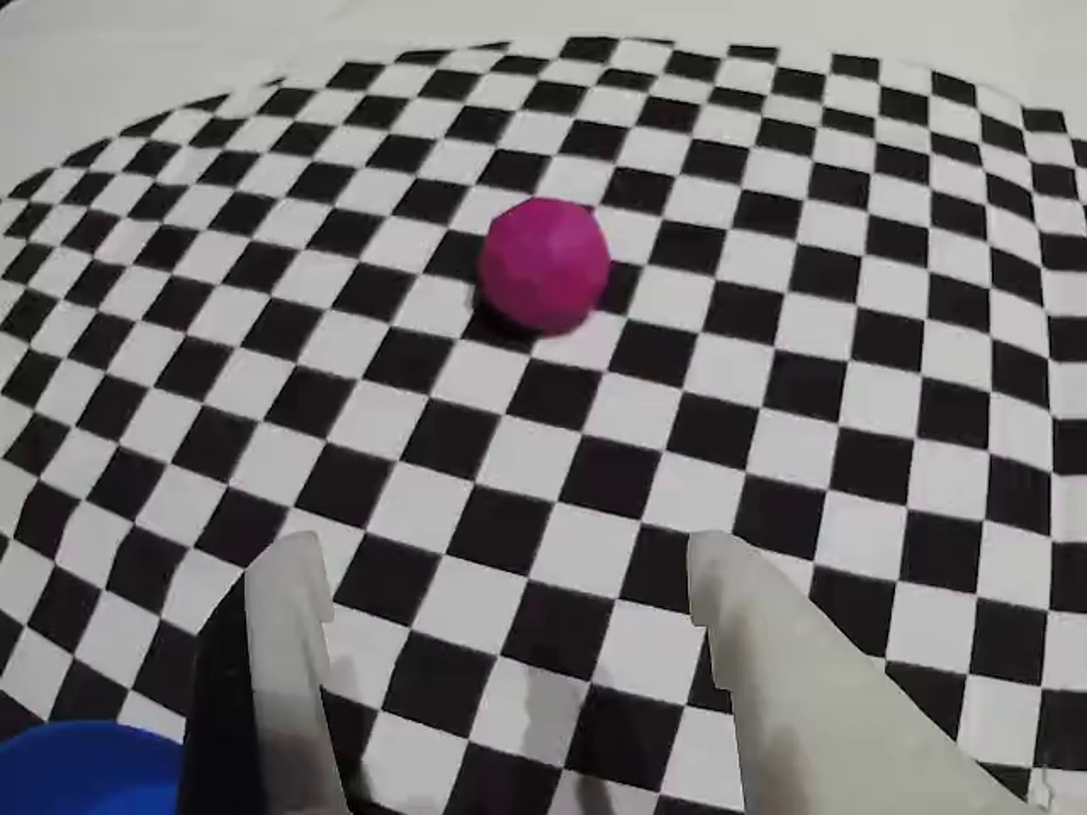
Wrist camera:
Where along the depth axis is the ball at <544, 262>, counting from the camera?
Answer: In this image, the depth of the ball at <544, 262> is roughly 0.223 meters.
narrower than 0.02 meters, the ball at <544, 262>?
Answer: no
